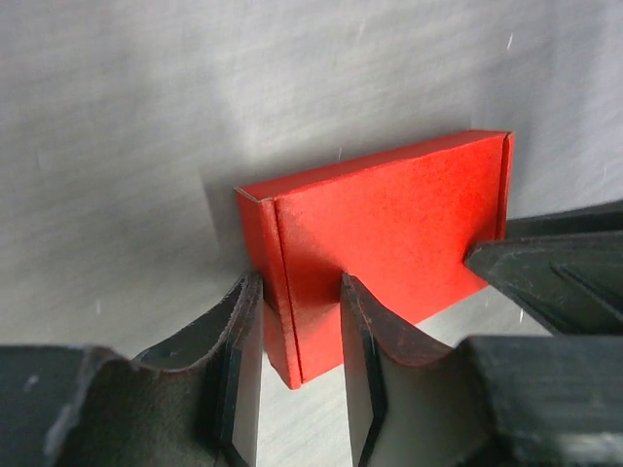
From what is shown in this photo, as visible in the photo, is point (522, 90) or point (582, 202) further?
point (582, 202)

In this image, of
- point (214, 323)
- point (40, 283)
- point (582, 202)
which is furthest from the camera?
point (582, 202)

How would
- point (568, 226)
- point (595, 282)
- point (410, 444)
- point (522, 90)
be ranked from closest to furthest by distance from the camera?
point (410, 444) < point (595, 282) < point (568, 226) < point (522, 90)

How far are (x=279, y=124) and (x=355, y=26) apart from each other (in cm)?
4.8

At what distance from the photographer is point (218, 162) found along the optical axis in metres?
0.135

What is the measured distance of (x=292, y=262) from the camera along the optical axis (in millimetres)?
133

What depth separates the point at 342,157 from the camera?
161 millimetres

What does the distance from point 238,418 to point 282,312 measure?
52 millimetres

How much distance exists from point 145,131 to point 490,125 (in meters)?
0.172

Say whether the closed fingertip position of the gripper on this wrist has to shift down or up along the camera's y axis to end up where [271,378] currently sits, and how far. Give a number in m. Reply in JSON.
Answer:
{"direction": "down", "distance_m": 0.049}

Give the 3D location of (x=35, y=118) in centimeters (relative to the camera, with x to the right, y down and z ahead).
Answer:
(-7.7, -3.3, 10.5)

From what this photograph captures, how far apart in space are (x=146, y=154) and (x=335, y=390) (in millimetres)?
152

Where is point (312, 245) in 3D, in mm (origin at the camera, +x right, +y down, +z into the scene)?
(0, 4, 135)

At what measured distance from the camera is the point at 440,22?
166mm

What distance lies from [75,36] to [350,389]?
0.130 m

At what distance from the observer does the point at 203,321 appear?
95 millimetres

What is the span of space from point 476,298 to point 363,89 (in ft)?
0.529

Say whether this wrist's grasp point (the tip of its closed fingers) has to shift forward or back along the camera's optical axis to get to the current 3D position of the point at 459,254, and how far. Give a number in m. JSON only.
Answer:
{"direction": "forward", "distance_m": 0.033}

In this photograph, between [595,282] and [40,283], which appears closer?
[40,283]

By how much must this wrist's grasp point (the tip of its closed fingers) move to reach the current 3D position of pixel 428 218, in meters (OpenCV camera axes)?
(0.053, -0.026, 0.014)

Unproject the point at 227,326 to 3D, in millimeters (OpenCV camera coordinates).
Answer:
(-20, 22, 91)

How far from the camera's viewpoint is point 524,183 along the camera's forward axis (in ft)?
0.775

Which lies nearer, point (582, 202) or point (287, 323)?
point (287, 323)

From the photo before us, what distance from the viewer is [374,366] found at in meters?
0.080

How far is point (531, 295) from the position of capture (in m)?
0.171

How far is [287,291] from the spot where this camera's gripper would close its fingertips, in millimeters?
14

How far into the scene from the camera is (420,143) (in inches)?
6.92
